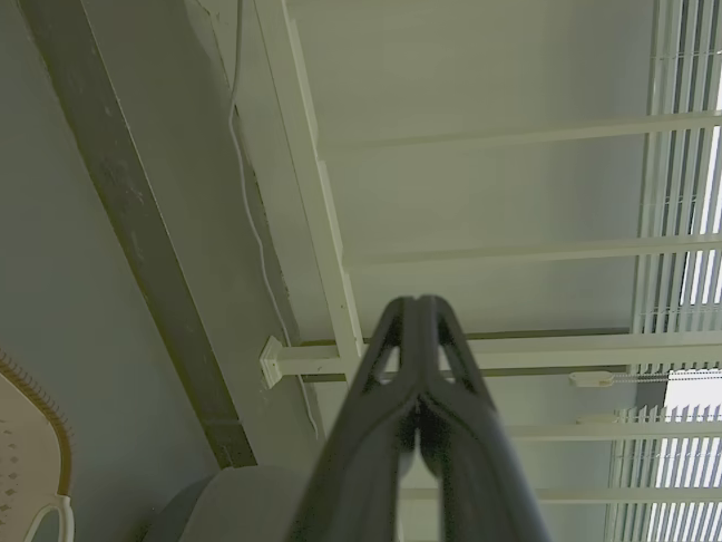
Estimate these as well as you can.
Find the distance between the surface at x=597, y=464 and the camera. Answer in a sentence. The camera is 1.145 metres from the surface at x=597, y=464.
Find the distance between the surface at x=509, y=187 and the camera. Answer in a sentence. The camera is 1.010 metres from the surface at x=509, y=187.
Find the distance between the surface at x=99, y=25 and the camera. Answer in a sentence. The camera is 0.641 metres from the surface at x=99, y=25.
